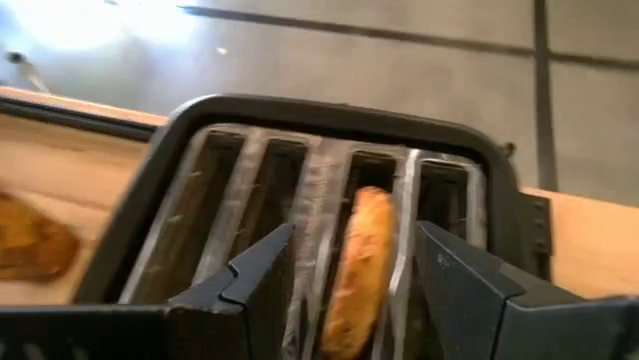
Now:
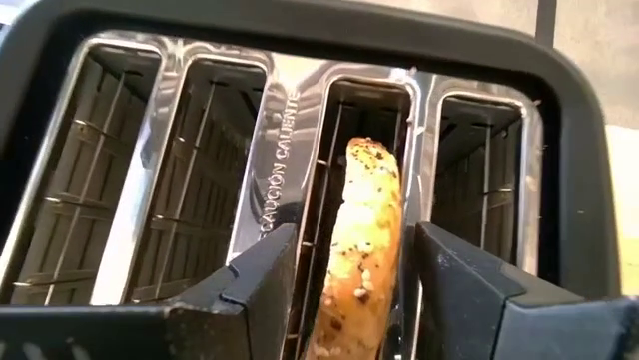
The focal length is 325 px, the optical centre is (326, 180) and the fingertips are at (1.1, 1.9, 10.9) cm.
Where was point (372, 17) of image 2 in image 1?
[378, 116]
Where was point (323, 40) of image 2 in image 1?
[345, 129]
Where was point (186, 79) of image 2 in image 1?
[261, 151]
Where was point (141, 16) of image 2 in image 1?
[238, 114]
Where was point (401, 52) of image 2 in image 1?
[393, 135]
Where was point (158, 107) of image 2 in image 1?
[242, 169]
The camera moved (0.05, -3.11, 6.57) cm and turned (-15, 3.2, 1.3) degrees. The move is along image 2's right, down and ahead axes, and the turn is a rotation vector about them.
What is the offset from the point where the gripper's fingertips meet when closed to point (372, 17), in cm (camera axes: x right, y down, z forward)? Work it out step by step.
In image 1: (378, 116)
Lens distortion: small, but the shift is too small to rely on once the turn is undone
Depth by eye ≈ 12.2 cm
Right of the camera = (x − centre x) × depth ÷ focal length = (372 − 326) × 12.2 ÷ 325 = 1.7 cm
Down from the camera = (y − centre y) × depth ÷ focal length = (17 − 180) × 12.2 ÷ 325 = -6.1 cm
From the fingertips = (right, down, depth) − fingertips = (1.7, -6.1, 12.2) − (1.1, 1.9, 10.9) = (0.6, -8.0, 1.3) cm
Would the fingertips close on that exact spot? no
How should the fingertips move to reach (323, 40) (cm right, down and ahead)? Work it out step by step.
In image 1: (345, 129)
Lens distortion: small
With the camera's turn undone = (345, 129) rotated by (15, -3.2, -1.3) degrees = (325, 36)
Disparity in y = 36 − 40 = -4 px, too small to triangulate
Depth by eye ≈ 12.1 cm
Right of the camera = (x − centre x) × depth ÷ focal length = (323 − 326) × 12.1 ÷ 325 = -0.1 cm
Down from the camera = (y − centre y) × depth ÷ focal length = (40 − 180) × 12.1 ÷ 325 = -5.2 cm
From the fingertips = (right, down, depth) − fingertips = (-0.1, -5.2, 12.1) − (1.1, 1.9, 10.9) = (-1.2, -7.1, 1.2) cm
Would the fingertips close on that exact spot? no
